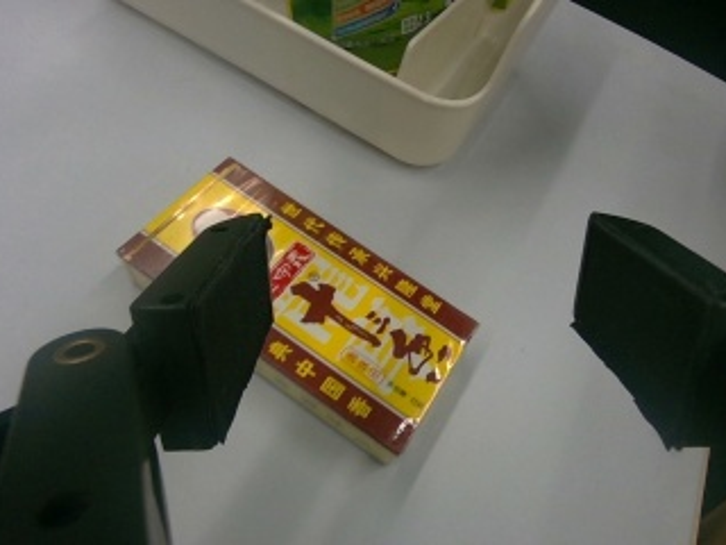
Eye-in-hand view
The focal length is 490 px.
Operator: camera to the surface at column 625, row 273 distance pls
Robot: 9.1 centimeters
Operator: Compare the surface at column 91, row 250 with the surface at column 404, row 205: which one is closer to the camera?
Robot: the surface at column 91, row 250
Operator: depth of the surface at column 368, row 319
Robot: 17.7 centimeters
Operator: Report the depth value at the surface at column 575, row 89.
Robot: 30.6 centimeters
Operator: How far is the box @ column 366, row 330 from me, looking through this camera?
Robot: 17.5 centimeters
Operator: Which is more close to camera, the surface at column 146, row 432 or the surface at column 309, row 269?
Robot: the surface at column 146, row 432
